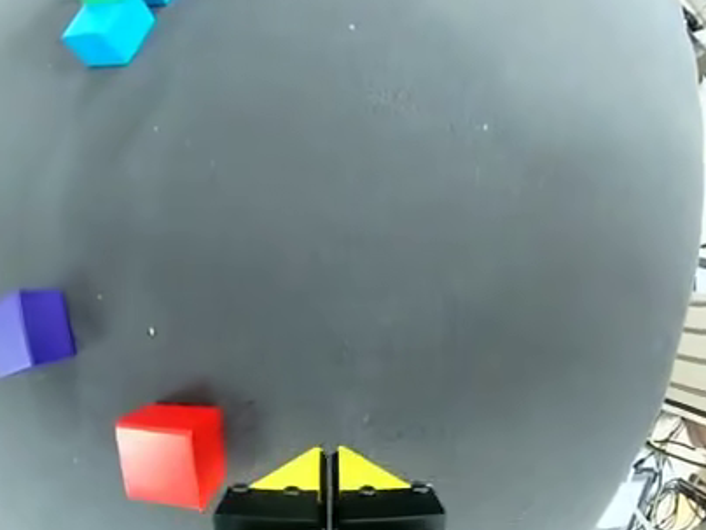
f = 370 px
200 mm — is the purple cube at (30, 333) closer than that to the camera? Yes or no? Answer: yes
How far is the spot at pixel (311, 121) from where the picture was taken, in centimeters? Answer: 13.8 cm
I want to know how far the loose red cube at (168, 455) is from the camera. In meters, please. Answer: 0.095 m
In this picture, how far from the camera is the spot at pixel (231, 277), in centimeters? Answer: 13.1 cm
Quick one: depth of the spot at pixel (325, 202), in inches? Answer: 5.3 in
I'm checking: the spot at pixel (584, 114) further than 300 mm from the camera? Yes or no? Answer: no
